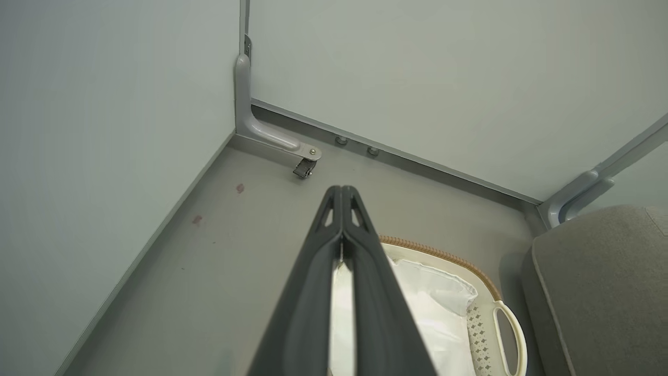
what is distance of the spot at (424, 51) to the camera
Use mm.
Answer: 530 millimeters
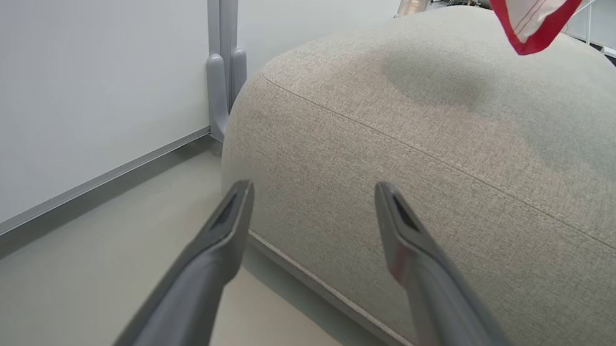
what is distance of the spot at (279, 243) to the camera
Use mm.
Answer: 402 millimeters
